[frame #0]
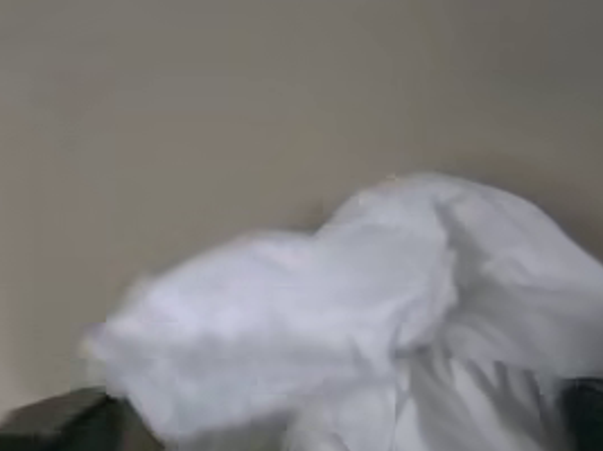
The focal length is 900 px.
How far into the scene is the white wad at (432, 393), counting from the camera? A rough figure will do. 9 centimetres
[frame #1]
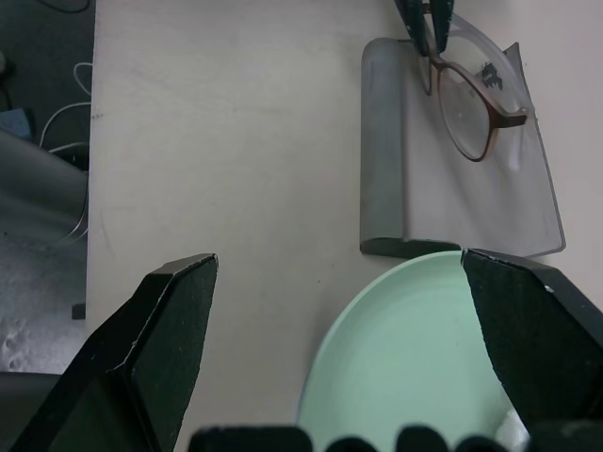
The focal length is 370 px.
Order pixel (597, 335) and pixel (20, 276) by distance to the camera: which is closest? pixel (597, 335)
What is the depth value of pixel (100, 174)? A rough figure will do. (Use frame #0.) 10 centimetres
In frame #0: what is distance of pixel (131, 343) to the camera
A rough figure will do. 9 centimetres
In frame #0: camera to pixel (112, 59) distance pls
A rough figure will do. 10 centimetres
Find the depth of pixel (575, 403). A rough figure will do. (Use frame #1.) 6 centimetres
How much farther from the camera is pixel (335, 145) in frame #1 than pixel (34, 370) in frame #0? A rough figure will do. 11 centimetres
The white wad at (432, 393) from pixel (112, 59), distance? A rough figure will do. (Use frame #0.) 5 centimetres
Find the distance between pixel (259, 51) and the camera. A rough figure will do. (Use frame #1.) 24 centimetres
